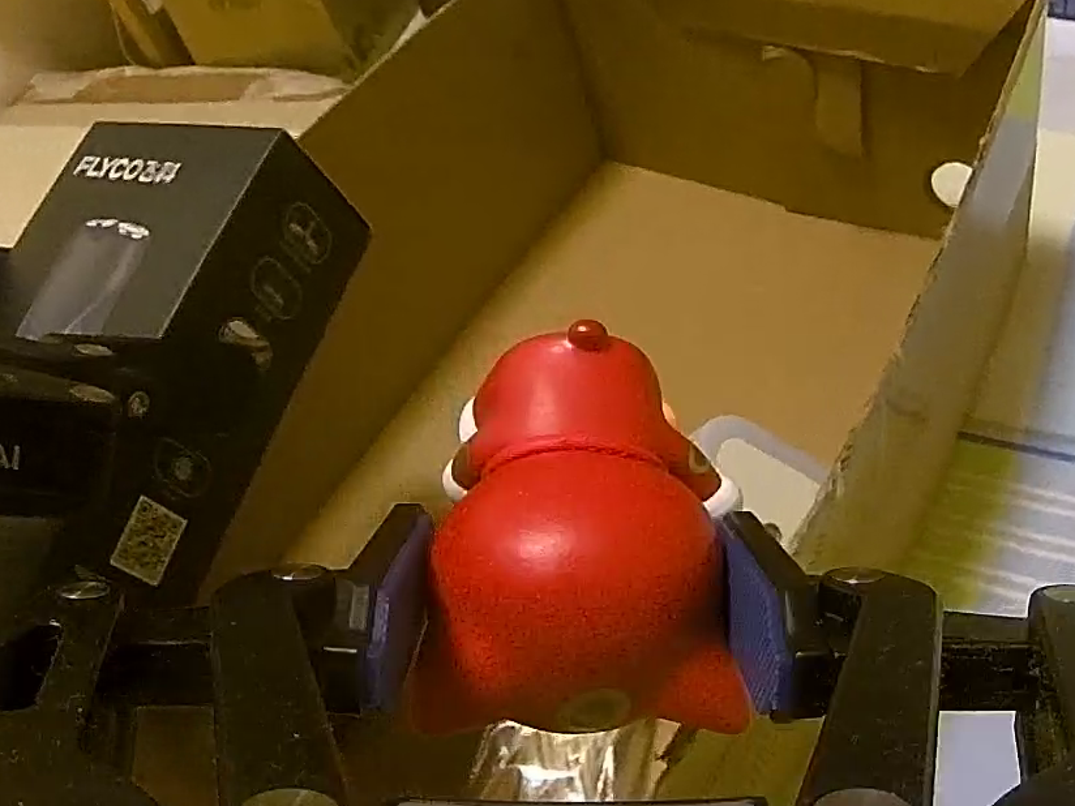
The physical width of the red figurine comes out to 4 cm.
Along the camera's viewing axis, the red figurine is 12 cm out.
